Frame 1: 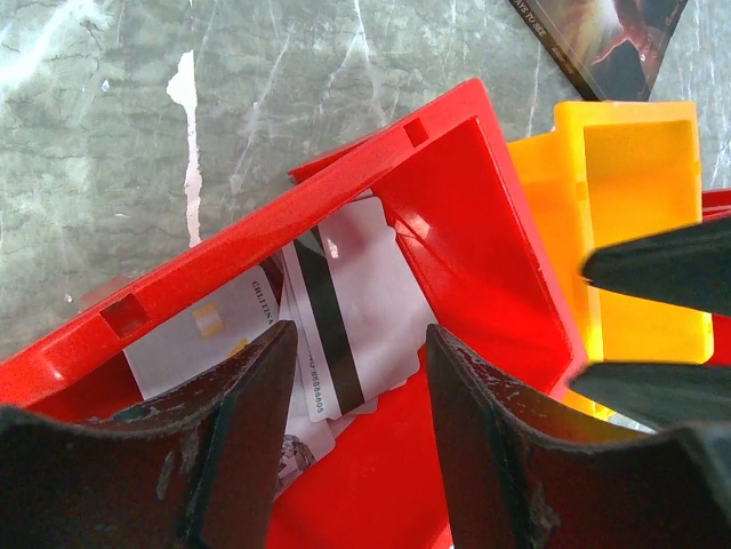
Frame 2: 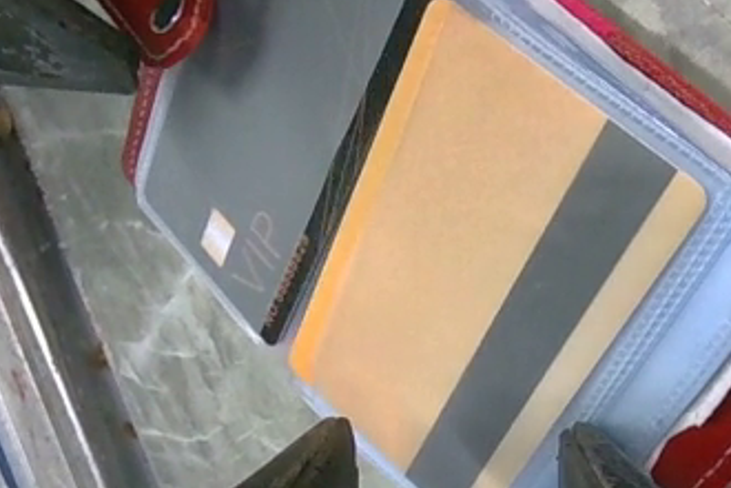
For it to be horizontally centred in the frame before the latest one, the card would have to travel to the right.
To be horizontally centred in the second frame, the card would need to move left.
